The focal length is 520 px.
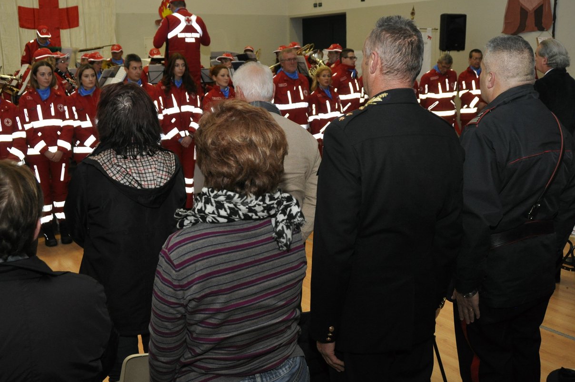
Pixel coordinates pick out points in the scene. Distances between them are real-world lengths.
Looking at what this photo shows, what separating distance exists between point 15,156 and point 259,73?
360 cm

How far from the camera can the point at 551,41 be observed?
436 cm

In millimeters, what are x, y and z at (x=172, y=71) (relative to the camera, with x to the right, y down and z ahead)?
(-1358, -1412, 6154)

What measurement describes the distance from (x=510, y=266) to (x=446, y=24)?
8377 mm

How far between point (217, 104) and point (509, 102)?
1.29m

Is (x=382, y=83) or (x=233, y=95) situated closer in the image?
(x=382, y=83)

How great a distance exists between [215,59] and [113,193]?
22.7 feet

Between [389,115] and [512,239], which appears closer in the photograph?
[389,115]

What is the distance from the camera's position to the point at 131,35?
40.6ft

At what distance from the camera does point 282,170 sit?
4.96 feet

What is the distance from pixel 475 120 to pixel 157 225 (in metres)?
1.47

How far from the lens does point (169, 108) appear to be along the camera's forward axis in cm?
615

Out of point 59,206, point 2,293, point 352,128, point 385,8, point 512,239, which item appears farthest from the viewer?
point 385,8

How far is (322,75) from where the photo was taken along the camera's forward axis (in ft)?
25.0

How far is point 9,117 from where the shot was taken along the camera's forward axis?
5227 millimetres

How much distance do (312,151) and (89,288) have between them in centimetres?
148

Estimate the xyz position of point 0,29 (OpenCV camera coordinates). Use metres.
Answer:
(-6.00, -3.38, 10.88)

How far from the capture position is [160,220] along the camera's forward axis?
236cm

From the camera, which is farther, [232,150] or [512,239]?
[512,239]

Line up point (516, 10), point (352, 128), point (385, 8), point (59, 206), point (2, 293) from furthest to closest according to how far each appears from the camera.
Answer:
point (385, 8)
point (516, 10)
point (59, 206)
point (352, 128)
point (2, 293)

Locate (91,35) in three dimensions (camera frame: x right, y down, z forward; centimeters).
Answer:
(-446, -352, 1182)

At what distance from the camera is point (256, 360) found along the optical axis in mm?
1469

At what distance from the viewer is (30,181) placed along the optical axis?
4.36 feet
